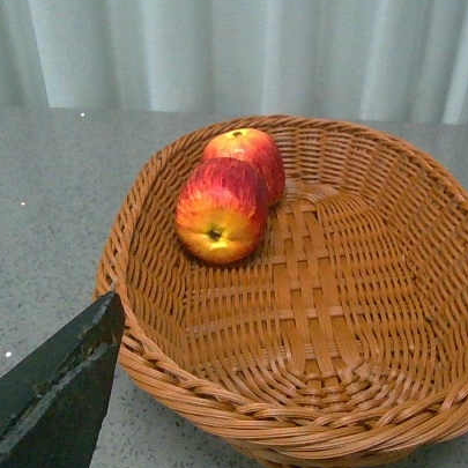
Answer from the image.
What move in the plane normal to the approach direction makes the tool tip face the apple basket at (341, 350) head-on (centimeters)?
Go 3.5 cm right and 14.1 cm down.

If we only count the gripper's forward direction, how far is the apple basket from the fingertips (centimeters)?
The apple basket is 11.3 cm ahead.

